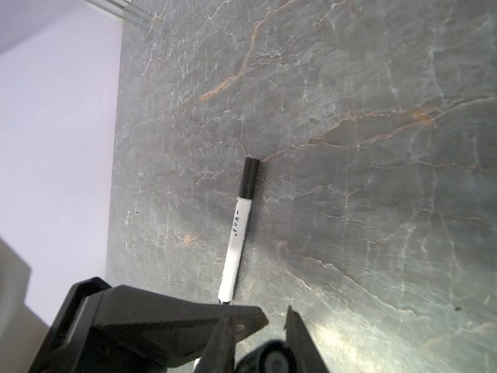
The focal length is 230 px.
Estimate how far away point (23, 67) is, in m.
0.465
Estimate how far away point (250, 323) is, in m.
0.118
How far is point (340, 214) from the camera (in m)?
0.152
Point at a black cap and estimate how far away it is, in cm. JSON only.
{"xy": [248, 180], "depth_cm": 20.1}
